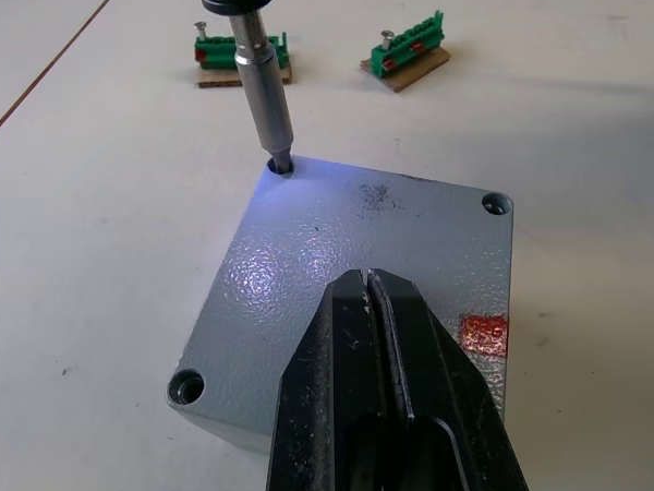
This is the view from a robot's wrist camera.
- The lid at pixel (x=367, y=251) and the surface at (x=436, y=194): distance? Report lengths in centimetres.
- Around 3.1 centimetres
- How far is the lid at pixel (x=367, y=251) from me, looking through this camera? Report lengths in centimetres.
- Around 10.8 centimetres
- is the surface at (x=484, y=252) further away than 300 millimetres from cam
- No
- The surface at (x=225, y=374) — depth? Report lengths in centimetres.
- Around 9.8 centimetres
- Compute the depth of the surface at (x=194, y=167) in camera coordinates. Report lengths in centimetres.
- Around 19.4 centimetres
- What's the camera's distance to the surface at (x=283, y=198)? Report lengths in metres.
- Around 0.123 metres
